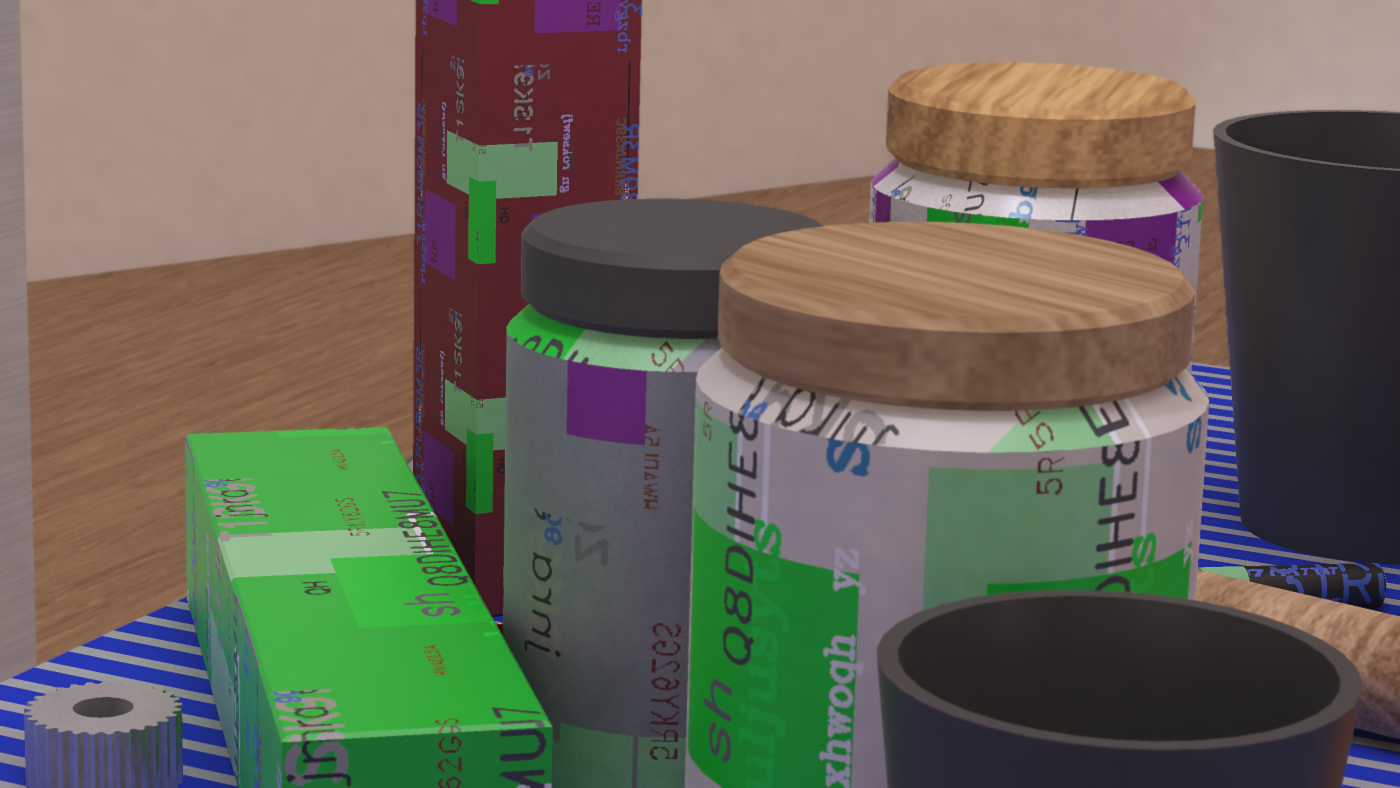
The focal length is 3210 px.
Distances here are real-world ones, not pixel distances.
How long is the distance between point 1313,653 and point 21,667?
838 mm

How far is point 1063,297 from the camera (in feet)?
1.654

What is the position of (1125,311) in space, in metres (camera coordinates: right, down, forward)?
(0.066, -0.013, 0.498)

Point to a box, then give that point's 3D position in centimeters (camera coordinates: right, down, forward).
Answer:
(347, 622), at (-6.5, 4.2, 59.6)

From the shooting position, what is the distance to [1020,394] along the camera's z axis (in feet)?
1.611

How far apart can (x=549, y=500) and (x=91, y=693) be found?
4.23 inches

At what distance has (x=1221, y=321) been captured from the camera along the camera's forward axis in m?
4.062

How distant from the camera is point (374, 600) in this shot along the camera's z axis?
1.998 feet

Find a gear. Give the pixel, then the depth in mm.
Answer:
(104, 737), 607 mm

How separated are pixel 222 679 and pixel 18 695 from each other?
0.169ft

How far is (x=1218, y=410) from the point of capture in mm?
928

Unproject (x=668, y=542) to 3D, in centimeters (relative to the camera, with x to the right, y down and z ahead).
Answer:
(-0.6, 2.7, 57.9)

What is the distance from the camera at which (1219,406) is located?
93.3cm

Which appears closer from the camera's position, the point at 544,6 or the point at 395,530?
the point at 395,530

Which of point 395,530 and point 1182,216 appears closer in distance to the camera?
point 1182,216

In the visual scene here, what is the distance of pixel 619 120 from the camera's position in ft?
2.330

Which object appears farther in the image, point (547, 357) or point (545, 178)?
point (545, 178)

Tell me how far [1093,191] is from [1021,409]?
0.338ft

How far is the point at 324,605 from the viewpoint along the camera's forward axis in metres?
0.605
